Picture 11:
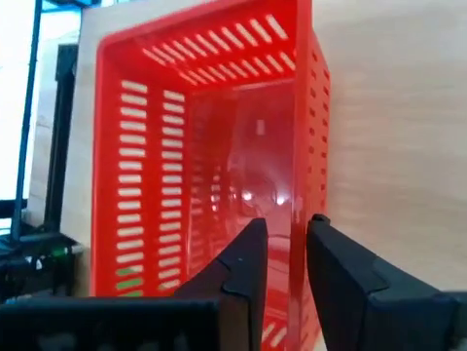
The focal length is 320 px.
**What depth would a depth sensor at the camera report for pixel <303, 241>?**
10.1 centimetres

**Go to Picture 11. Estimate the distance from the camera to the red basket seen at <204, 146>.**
19.9 centimetres

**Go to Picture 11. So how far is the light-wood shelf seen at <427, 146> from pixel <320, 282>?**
7.9 centimetres

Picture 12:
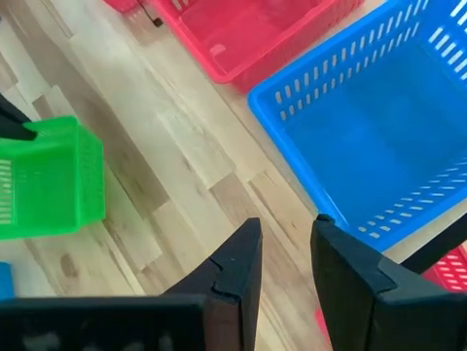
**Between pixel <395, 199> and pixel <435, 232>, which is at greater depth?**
pixel <395, 199>

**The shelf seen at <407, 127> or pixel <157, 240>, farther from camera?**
pixel <157, 240>

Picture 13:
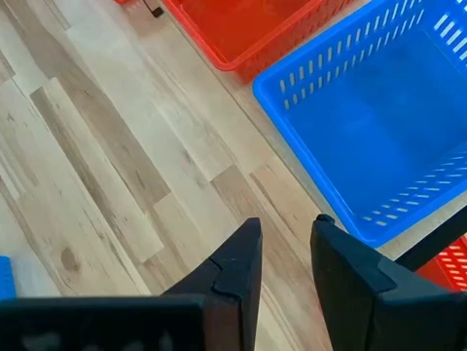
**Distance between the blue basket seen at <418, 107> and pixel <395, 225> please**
10.4 centimetres

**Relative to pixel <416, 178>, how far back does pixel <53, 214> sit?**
21.0 centimetres

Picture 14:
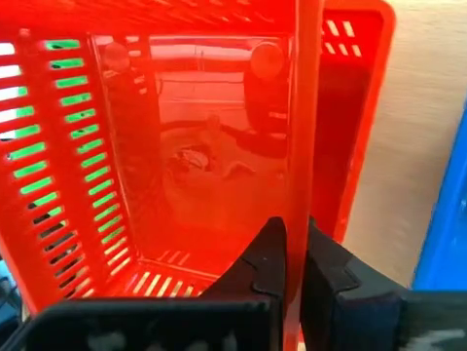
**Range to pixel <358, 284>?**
6.1 centimetres

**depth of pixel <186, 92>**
16.8 centimetres

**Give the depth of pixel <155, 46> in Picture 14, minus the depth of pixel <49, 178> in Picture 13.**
-26.0 centimetres

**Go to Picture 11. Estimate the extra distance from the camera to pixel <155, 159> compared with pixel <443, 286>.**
7.5 centimetres

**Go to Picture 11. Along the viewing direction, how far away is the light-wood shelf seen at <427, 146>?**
12.4 centimetres

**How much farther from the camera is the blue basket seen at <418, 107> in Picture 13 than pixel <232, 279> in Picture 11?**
14.8 centimetres

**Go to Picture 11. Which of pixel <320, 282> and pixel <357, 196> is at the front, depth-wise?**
pixel <320, 282>

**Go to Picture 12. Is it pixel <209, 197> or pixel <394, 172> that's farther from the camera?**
pixel <209, 197>

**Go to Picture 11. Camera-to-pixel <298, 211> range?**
10.1 centimetres

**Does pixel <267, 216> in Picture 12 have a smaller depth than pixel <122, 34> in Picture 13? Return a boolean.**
true

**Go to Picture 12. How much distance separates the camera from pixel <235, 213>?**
38.1 centimetres

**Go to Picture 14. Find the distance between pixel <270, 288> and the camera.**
6.0 centimetres

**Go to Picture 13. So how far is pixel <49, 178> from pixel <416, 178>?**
42.4 centimetres

